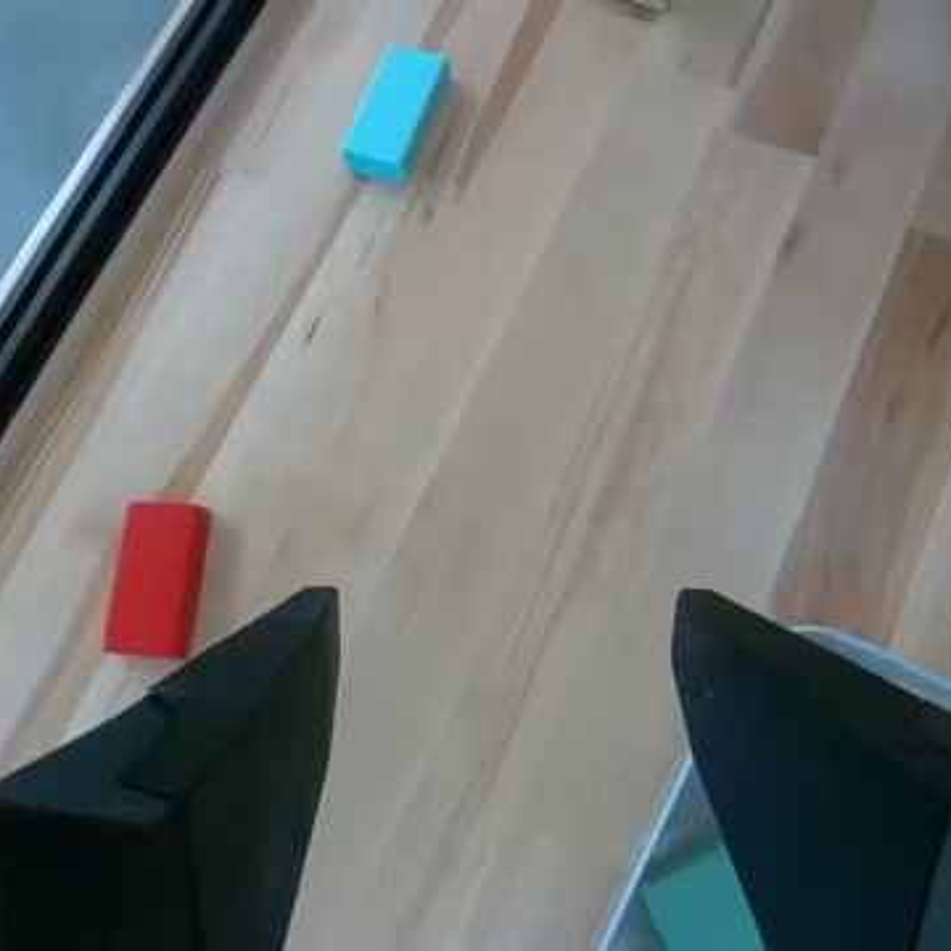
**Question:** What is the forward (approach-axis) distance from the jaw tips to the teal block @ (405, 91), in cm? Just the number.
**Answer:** 32.3

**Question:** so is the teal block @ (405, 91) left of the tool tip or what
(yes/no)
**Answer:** Yes.

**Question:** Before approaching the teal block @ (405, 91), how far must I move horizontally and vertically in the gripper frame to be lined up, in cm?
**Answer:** left by 2.9, then up by 9.0

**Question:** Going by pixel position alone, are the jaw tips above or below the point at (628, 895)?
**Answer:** Above.

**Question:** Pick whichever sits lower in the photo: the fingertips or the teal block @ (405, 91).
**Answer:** The fingertips.

